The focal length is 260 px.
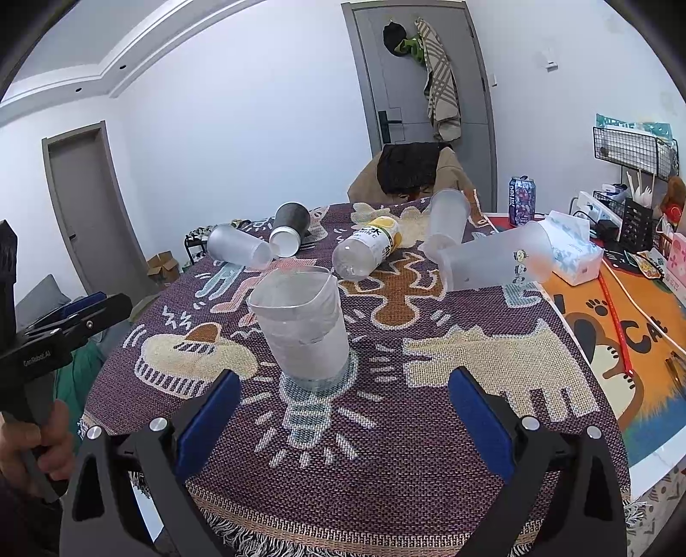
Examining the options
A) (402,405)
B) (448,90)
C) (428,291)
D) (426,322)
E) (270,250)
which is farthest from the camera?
(448,90)

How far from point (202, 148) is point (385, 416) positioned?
2.332 m

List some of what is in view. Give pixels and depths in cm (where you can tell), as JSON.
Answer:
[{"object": "tissue box", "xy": [573, 253]}, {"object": "drink can", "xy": [522, 202], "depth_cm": 44.5}, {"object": "plastic bottle", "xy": [367, 249], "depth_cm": 36.7}, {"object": "orange mat", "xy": [609, 326]}, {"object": "frosted plastic cup", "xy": [302, 328], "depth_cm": 18.6}, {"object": "patterned cloth", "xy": [386, 450], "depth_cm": 17.5}]

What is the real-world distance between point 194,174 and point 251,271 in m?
2.008

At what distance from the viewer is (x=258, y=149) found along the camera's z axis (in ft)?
5.564

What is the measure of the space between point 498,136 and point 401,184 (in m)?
1.040

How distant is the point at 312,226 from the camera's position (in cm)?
64.5

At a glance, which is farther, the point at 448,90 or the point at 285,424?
the point at 448,90

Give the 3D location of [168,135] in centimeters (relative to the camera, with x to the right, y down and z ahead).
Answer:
(-155.1, -141.0, 163.6)

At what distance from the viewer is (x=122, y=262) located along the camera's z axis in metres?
2.001

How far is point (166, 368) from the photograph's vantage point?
29.0 cm

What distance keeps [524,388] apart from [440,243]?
0.805 feet

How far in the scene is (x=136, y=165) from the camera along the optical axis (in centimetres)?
180.7

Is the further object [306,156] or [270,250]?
[306,156]

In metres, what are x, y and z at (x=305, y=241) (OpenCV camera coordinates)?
(-0.084, -0.118, 0.581)

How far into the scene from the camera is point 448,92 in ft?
3.827

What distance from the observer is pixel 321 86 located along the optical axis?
138.7 cm

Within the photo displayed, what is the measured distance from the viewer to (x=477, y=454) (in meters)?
0.153
